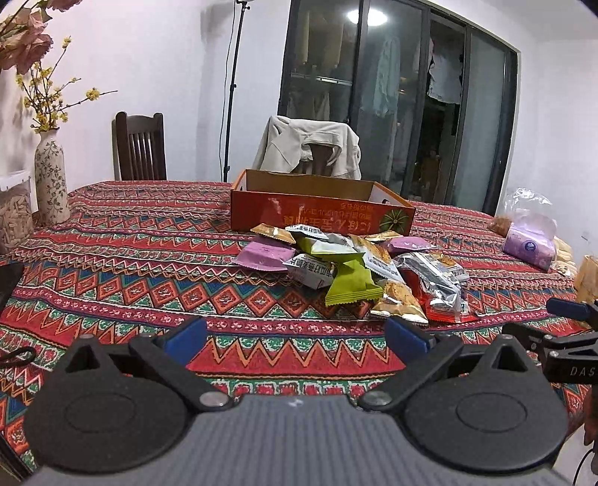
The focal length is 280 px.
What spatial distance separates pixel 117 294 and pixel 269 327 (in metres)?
0.17

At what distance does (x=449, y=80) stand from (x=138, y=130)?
10.049 feet

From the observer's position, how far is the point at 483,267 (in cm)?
42.5

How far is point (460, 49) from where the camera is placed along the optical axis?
1786 mm

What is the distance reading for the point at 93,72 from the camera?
20.53 inches

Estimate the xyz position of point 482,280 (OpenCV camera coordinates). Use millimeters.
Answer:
(300, 50, 377)

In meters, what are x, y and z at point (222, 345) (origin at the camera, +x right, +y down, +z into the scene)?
(-0.063, 0.081, 0.223)

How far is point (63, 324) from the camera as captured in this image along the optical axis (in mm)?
195

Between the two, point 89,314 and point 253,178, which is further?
point 253,178

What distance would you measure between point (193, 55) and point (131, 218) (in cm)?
149.5

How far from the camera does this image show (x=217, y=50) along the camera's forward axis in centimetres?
154.2

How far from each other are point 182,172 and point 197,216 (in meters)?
1.31

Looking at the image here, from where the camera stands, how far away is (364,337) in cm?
25.2

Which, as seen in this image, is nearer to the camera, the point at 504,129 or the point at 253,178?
the point at 253,178

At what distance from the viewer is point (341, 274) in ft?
0.93

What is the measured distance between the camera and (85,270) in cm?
28.3

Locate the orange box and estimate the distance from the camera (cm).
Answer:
[321,213], 45.1 cm

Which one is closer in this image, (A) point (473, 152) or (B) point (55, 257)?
(B) point (55, 257)
